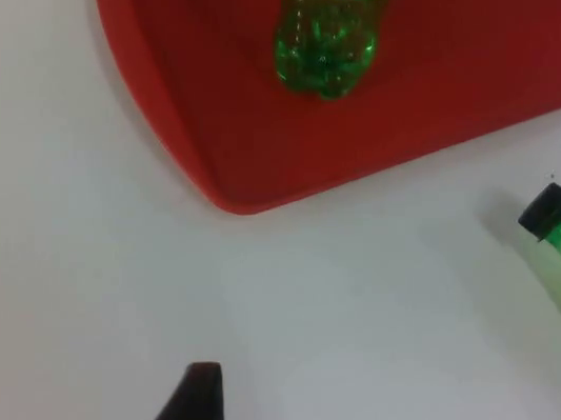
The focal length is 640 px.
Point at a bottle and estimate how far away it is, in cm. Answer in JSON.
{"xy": [334, 4], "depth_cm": 33.6}
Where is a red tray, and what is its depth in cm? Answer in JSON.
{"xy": [476, 55], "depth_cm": 43.3}
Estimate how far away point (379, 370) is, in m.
0.358
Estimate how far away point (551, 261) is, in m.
0.384
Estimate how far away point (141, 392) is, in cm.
35.1
